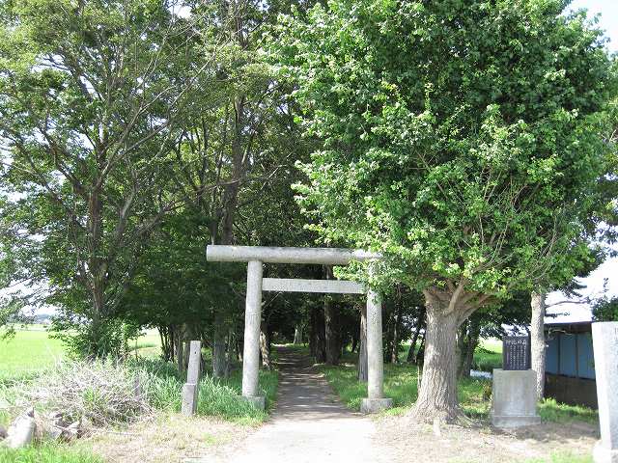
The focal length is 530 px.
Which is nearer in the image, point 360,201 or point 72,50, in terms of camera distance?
point 360,201

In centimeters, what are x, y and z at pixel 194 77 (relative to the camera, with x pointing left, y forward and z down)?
(306, 1416, -412)

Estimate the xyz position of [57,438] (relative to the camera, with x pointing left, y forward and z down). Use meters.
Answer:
(3.67, 7.73, 3.02)

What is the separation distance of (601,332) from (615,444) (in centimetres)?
145

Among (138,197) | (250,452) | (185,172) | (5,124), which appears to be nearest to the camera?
(250,452)

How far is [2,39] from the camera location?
12.5m

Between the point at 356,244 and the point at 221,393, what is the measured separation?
474 cm

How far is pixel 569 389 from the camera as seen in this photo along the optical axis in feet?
56.2

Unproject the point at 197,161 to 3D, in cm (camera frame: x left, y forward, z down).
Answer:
(419, 1989, -263)

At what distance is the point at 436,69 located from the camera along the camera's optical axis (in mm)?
9562

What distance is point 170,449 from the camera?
314 inches

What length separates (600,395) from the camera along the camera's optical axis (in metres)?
7.21

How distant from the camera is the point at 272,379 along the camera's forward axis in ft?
63.6

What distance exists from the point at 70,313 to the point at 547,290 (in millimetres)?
12175

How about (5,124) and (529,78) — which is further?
(5,124)

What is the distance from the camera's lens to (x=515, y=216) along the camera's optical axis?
28.6 feet

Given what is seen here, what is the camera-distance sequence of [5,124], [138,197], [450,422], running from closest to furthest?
[450,422] → [5,124] → [138,197]

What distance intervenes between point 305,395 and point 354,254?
6.28 m

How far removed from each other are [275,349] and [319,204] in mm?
40625

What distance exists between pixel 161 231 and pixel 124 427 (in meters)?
10.7

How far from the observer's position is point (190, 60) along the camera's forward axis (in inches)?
576

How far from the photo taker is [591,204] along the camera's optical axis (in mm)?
9461
